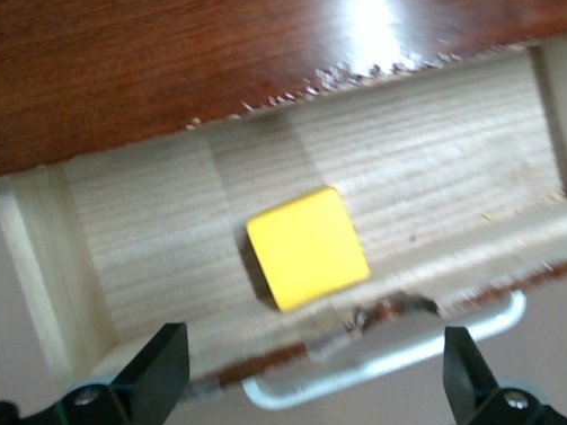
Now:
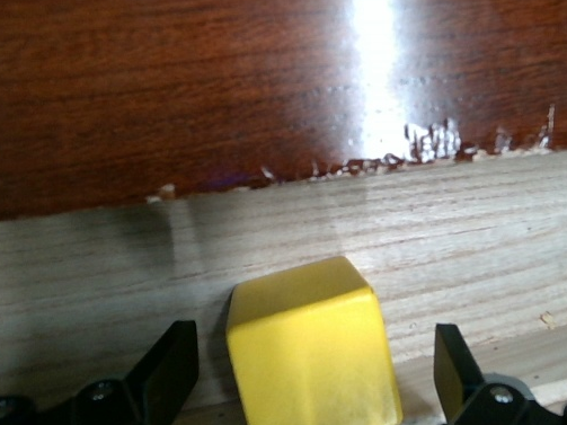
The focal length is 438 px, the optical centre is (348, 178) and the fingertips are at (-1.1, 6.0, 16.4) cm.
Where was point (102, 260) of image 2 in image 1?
[163, 208]
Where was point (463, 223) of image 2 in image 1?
[410, 152]
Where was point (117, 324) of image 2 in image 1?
[180, 249]
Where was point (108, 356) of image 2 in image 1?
[177, 272]
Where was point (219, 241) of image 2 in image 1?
[238, 186]
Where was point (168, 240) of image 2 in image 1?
[204, 189]
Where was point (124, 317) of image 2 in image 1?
[183, 244]
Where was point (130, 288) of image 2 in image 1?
[184, 224]
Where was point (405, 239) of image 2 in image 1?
[368, 169]
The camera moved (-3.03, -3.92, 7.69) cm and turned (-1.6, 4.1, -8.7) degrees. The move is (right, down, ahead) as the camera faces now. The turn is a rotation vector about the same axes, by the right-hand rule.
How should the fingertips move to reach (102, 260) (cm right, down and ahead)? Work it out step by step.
In image 1: (163, 208)
Lens distortion: small
Without the rotation = (163, 208) rotated by (1.6, -4.1, 8.7) degrees = (124, 165)
Shift in y = 165 - 260 = -95 px
Pixels from centre = 165 - 178 = -13 px
Depth = (focal length * move down - pixels from centre * move ahead) / shift = (438 * (-3.92) - (-13) * 7.69) / (-95) = (-1716.96 - (-99.97)) / (-95) = -1616.99 / (-95) = 17.0 cm
Right of the camera ~ -9.7 cm
Down from the camera ~ 3.2 cm
Offset = (right, down, depth) - fingertips = (-9.7, 3.2, 17.0) - (-1.1, 6.0, 16.4) = (-8.6, -2.8, 0.6) cm
Between the fingers? no
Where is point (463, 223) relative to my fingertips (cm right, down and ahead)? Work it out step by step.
In image 1: (410, 152)
Lens distortion: small
Without the rotation = (410, 152) rotated by (1.6, -4.1, 8.7) degrees = (383, 147)
Shift in x = 383 - 463 = -80 px
Pixels from centre = 383 - 348 = 35 px
Depth = (focal length * move right - pixels from centre * move ahead) / shift = (438 * (-3.03) - 35 * 7.69) / (-80) = (-1327.14 - 269.15) / (-80) = -1596.29 / (-80) = 20.0 cm
Right of the camera = (x - centre x) * depth / focal length = (463 - 348) * 20.0 / 438 = 5.3 cm
Down from the camera = (y - centre y) * depth / focal length = (223 - 178) * 20.0 / 438 = 2.1 cm
Offset = (right, down, depth) - fingertips = (5.3, 2.1, 20.0) - (-1.1, 6.0, 16.4) = (6.4, -3.9, 3.6) cm
Between the fingers? no
